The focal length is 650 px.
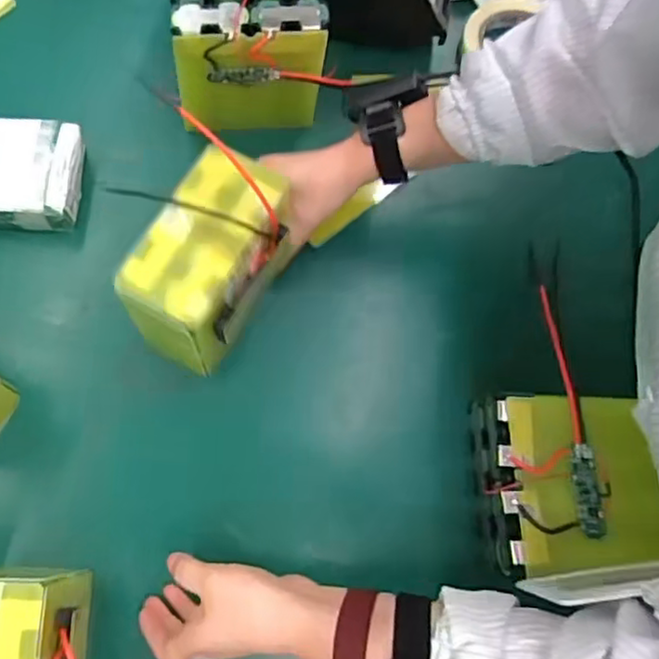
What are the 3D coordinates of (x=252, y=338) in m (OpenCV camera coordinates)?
(-0.075, 0.007, 0.622)

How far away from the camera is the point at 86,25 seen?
67.5cm

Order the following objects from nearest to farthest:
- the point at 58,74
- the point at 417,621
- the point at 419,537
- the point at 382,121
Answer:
the point at 417,621 → the point at 382,121 → the point at 419,537 → the point at 58,74

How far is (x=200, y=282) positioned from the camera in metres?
0.462

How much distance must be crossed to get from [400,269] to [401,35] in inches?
10.58

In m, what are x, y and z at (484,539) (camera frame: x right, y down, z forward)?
(0.124, 0.172, 0.576)

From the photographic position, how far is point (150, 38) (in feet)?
2.213

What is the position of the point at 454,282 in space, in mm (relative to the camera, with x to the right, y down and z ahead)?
(120, -48, 661)

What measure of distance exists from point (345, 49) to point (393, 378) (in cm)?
36.7

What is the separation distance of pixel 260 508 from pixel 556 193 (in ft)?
1.376

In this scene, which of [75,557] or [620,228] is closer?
[75,557]

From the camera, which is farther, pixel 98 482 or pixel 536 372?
pixel 536 372

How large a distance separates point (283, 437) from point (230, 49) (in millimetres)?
354

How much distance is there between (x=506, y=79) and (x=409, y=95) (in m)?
0.094

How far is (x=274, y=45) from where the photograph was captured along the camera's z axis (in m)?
0.549

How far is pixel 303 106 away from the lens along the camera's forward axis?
24.93 inches

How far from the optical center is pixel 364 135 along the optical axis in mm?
531

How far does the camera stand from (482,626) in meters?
0.410

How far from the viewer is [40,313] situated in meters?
0.608

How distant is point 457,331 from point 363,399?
112mm

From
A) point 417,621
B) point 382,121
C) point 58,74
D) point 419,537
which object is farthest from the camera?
point 58,74

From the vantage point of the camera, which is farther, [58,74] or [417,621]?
[58,74]

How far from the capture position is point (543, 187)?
0.676 meters
